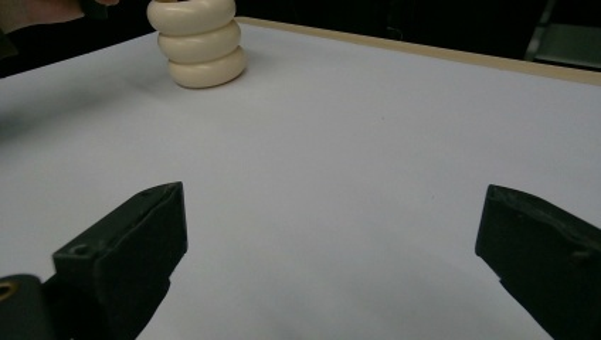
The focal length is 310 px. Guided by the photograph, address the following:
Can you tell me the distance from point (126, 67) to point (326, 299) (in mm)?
481

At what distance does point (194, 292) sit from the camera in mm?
177

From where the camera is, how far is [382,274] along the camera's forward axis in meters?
0.17

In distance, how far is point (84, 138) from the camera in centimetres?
32.5

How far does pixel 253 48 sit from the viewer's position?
1.591ft

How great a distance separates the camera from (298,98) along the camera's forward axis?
0.35 m

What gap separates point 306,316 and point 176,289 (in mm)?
79

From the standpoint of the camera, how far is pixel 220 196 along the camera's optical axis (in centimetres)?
23.7

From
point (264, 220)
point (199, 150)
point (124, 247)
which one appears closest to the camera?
point (124, 247)

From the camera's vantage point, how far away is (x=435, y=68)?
37.4 centimetres

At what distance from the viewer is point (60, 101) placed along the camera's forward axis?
1.330 feet

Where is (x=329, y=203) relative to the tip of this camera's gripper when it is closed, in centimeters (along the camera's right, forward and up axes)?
(1.2, 10.9, -1.7)

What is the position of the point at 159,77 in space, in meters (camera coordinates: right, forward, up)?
(-0.199, 0.435, 0.131)

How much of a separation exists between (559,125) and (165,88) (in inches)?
16.91

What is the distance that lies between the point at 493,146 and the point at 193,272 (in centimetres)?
24.7

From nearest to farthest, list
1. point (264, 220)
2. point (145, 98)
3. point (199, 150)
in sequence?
point (264, 220) → point (199, 150) → point (145, 98)

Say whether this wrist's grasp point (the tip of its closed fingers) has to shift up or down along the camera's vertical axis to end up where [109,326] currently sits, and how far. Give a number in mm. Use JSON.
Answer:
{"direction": "down", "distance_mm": 24}

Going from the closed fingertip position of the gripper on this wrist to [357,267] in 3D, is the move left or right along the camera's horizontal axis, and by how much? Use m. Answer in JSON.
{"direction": "right", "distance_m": 0.025}

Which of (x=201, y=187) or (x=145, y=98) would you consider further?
(x=145, y=98)

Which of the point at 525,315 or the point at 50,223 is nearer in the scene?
the point at 525,315

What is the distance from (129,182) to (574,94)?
42.4 cm

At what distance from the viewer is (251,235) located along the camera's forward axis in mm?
205

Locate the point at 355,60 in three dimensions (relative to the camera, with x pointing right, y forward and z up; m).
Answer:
(0.074, 0.415, 0.148)

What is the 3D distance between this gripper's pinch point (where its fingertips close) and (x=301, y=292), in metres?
0.09

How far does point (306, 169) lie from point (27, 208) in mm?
229

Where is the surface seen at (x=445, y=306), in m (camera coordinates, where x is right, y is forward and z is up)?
(0.075, 0.157, -0.070)

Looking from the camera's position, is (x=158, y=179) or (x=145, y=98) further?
(x=145, y=98)
